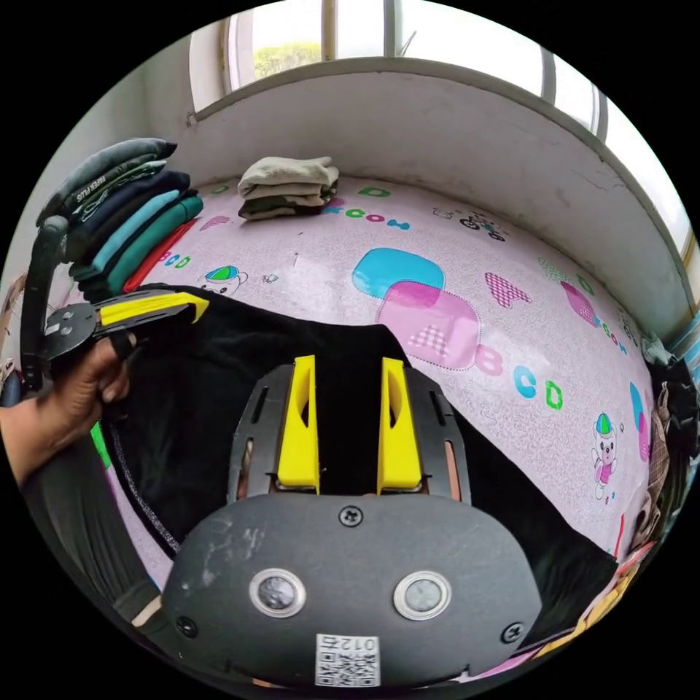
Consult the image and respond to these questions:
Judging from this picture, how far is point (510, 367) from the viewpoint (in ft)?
0.83

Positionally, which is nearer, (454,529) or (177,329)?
(454,529)

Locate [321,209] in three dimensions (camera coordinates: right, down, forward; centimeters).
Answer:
(-8.1, -38.2, 45.2)

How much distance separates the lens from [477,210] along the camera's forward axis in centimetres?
54.2

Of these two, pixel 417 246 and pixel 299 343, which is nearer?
pixel 299 343

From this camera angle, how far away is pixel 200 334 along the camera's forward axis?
250mm

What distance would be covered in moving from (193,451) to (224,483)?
5.2 cm

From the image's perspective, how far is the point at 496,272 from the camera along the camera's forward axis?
1.191 feet

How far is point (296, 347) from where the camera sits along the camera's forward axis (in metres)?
0.24

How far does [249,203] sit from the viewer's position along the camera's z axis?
41.2 cm

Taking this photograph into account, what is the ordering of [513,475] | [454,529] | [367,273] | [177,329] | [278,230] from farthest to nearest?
[278,230]
[367,273]
[177,329]
[513,475]
[454,529]

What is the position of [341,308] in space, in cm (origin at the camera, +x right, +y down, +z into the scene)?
(-1.6, -7.1, 29.5)

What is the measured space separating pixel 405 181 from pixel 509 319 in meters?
0.67

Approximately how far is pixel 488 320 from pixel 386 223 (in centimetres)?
32.7

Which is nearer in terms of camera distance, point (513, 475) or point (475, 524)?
point (475, 524)

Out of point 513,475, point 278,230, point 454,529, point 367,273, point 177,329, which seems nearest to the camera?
point 454,529

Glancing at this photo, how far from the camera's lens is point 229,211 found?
0.52 m

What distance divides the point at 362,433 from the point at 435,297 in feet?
0.79

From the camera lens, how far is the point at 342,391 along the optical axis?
22.0 cm

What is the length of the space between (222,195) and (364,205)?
70.0 centimetres

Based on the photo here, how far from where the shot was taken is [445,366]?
249mm

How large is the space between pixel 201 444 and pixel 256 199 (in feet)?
1.83

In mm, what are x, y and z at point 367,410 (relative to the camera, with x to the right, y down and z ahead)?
(16, 56, 209)
